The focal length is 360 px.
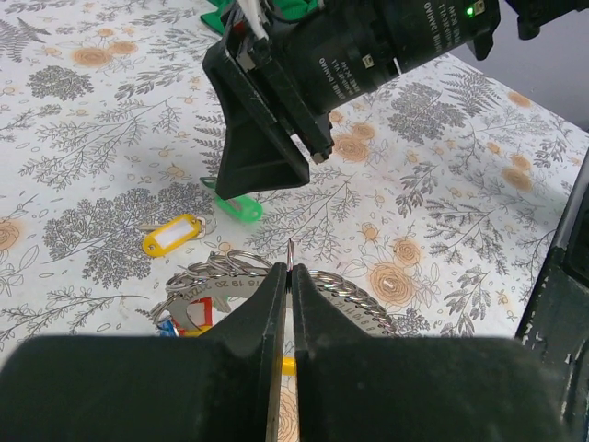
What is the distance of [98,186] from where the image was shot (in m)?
0.303

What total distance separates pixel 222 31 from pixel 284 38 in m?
0.341

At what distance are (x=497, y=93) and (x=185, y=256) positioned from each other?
0.556 metres

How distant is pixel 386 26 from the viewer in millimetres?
184

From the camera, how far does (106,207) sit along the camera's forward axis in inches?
11.50

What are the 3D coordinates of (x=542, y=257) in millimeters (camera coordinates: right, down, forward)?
(256, 33, 369)

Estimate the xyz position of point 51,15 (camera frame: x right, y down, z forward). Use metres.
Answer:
(-0.303, -0.259, 0.436)

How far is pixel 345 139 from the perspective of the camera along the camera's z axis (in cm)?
41.4

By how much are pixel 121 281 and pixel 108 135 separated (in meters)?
0.159

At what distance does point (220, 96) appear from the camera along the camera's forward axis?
196 mm

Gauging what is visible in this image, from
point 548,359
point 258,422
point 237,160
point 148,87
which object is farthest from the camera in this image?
point 148,87

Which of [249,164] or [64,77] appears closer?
[249,164]

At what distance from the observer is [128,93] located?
381 mm

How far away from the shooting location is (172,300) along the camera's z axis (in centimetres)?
16.4

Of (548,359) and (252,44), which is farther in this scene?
(548,359)

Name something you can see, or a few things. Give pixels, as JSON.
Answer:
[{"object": "red tag", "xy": [204, 316]}, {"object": "keyring", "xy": [350, 291]}]

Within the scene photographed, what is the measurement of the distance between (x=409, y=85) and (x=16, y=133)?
48.5cm

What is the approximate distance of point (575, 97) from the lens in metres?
0.609
